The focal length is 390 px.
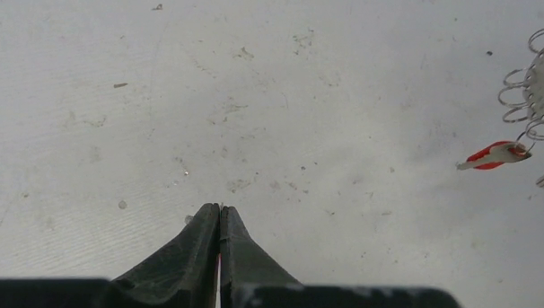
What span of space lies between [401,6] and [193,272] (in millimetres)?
466

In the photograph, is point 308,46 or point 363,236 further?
point 308,46

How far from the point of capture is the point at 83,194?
307 mm

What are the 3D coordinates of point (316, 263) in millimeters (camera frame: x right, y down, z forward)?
(39, 97, 347)

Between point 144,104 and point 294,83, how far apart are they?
0.149 metres

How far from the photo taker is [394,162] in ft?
1.319

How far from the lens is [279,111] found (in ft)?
1.255

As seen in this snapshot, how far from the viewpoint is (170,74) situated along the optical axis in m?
0.362

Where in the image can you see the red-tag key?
(495, 154)

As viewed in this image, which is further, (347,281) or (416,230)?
(416,230)

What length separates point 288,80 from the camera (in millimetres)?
396

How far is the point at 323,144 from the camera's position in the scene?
1.265 ft

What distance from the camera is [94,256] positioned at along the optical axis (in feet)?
0.968

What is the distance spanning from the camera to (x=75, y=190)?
30.6 centimetres

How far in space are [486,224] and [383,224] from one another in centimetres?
11.7

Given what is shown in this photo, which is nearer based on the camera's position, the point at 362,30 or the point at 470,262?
the point at 470,262

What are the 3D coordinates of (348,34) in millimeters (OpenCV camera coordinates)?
(82, -129, 436)

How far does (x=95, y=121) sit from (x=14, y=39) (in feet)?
0.347
